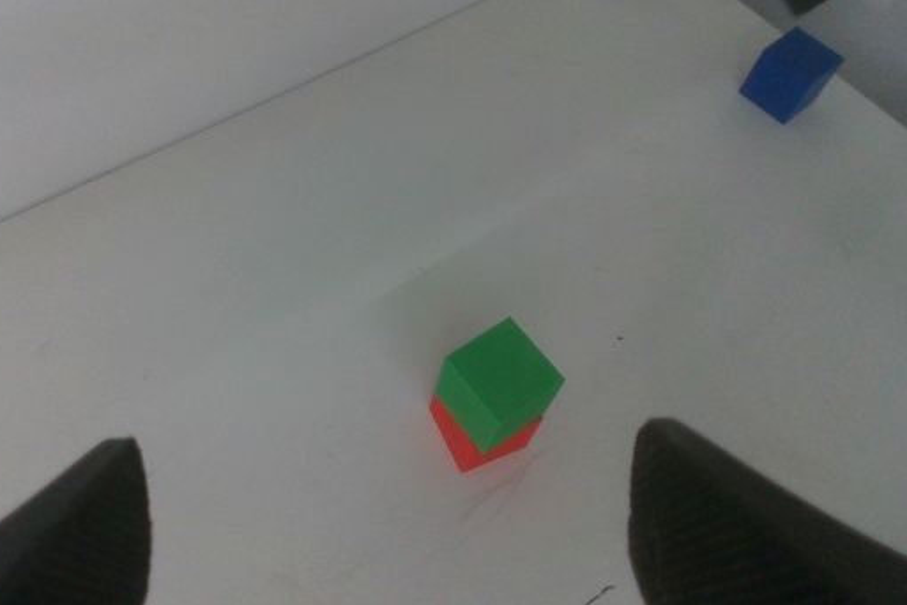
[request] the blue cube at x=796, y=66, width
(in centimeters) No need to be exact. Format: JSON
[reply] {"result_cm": 6}
